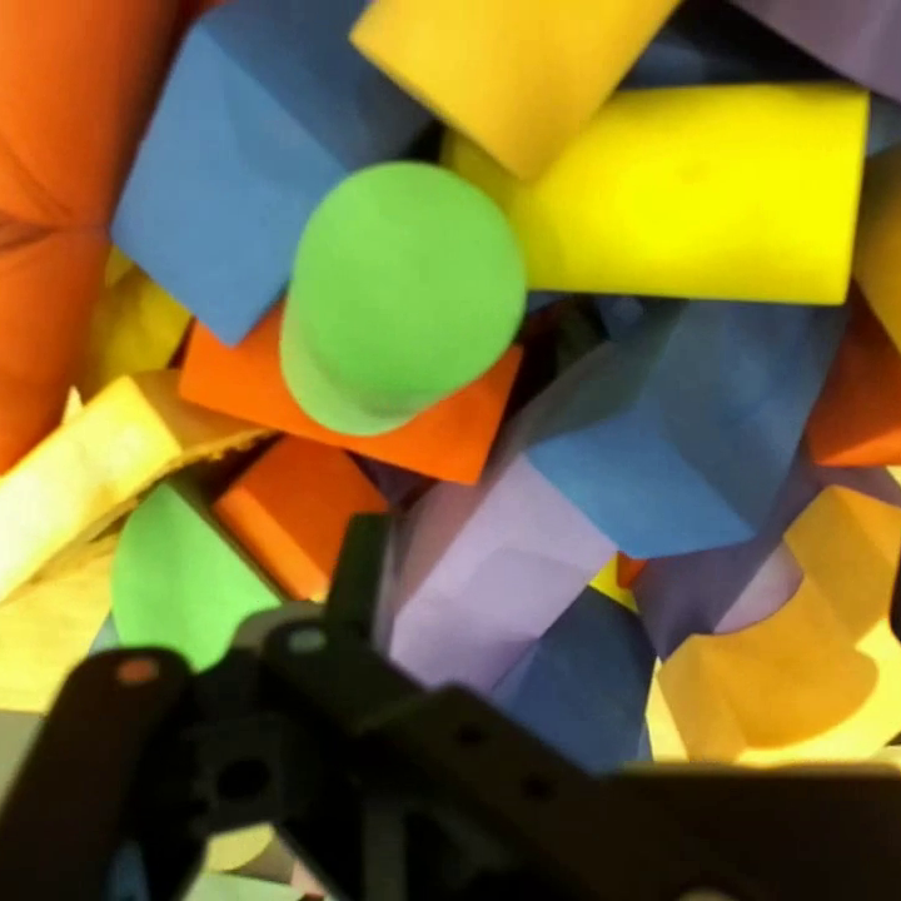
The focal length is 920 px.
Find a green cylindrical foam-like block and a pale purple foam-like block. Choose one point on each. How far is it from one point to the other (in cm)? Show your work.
Green cylindrical foam-like block: pixel (404, 295), depth ≈ 14.2 cm
Pale purple foam-like block: pixel (492, 563), depth ≈ 23.2 cm
Difference in the image plane ≈ 5.4 cm
Depth difference = 23.2 − 14.2 = 9.0 cm
Total distance = √(difference in the image plane² + depth difference²) = √(5.4² + 9.0²) = 10.5 cm
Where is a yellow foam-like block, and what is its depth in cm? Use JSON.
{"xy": [705, 193], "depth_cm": 15.8}
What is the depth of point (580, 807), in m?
0.08
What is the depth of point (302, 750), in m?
0.11
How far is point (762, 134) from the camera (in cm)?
15.6
